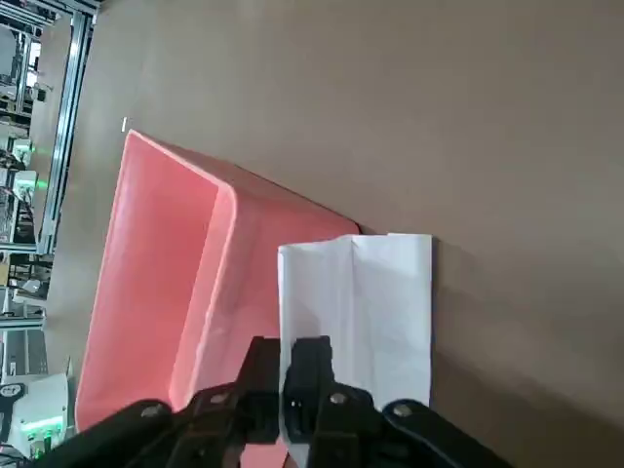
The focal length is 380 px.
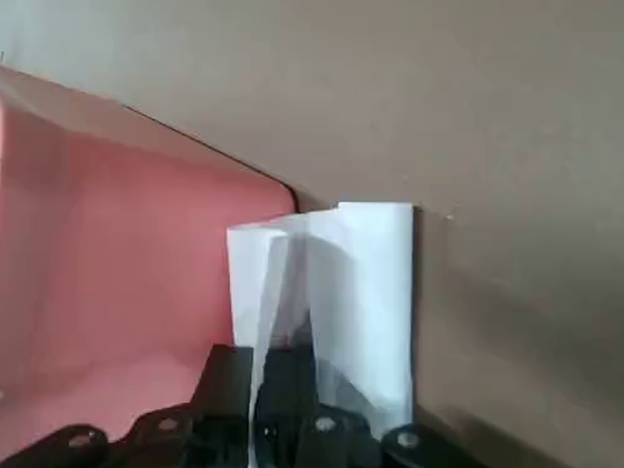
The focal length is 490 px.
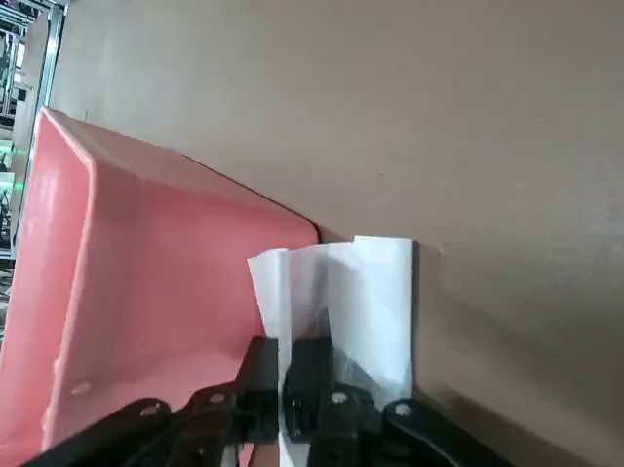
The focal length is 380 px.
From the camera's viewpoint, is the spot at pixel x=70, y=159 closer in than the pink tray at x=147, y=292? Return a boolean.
False
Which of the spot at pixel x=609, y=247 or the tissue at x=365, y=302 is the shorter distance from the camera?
The spot at pixel x=609, y=247
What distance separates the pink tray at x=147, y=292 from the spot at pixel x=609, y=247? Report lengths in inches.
5.6 in
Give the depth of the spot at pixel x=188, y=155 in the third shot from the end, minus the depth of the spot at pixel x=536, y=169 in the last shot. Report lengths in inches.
6.3 in
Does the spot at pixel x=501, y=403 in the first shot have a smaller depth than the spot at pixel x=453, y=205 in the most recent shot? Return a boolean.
False
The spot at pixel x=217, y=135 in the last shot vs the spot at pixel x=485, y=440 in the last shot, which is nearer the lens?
The spot at pixel x=485, y=440 in the last shot
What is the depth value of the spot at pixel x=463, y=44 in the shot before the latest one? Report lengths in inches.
5.5 in
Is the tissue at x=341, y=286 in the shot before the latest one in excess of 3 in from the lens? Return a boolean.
True
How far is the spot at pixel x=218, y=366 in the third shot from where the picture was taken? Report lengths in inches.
6.6 in
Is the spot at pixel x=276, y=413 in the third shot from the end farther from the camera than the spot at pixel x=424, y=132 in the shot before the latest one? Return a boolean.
False
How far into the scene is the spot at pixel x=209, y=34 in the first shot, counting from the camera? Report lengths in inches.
19.6 in
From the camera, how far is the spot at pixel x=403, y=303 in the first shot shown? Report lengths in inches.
8.3 in
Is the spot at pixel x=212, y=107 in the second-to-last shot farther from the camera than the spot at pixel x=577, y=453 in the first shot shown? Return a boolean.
True
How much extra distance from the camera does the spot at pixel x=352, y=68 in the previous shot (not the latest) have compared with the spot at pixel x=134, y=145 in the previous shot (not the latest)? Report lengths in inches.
1.1 in
